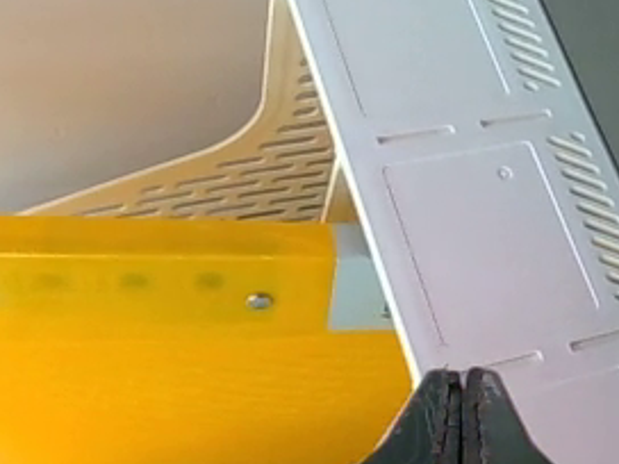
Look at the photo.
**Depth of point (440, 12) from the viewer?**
around 31.1 centimeters

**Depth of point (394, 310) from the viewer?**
around 25.7 centimeters

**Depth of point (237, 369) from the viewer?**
around 33.0 centimeters

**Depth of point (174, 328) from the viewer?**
around 30.1 centimeters

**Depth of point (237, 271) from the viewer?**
around 27.9 centimeters

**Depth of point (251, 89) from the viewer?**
around 43.4 centimeters

